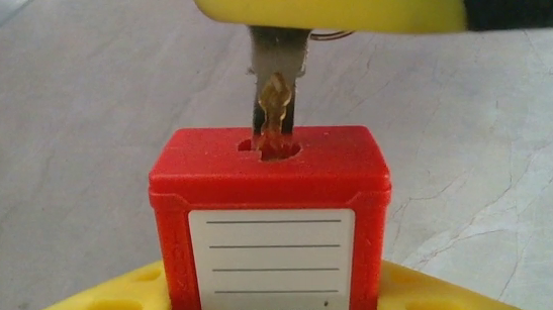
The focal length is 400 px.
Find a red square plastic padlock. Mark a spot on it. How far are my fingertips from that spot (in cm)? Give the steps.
Where the fingertips would meet: pixel (275, 282), depth ≈ 9.3 cm
Red square plastic padlock: pixel (272, 244), depth ≈ 6.4 cm
Ahead = object depth - fingertip depth = 6.4 - 9.3 = -2.9 cm
Right of the fingertips ≈ -0.1 cm
Down from the fingertips ≈ -1.7 cm
Distance = √(ahead² + right² + down²) = √((-2.9)² + (-0.1)² + (-1.7)²) = 3.4 cm
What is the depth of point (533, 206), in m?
0.240
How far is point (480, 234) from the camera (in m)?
0.239
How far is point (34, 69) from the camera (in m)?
0.444
